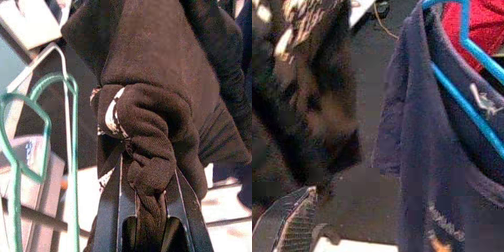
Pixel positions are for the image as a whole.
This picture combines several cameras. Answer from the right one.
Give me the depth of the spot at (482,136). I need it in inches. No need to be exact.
Approx. 9in.
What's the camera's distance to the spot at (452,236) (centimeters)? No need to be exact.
Approx. 32cm.
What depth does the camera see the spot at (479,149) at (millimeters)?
Approx. 240mm.
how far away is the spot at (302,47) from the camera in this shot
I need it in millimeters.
Approx. 349mm.
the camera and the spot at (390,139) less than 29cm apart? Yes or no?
No.
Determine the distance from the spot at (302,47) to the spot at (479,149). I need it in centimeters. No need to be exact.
Approx. 20cm.
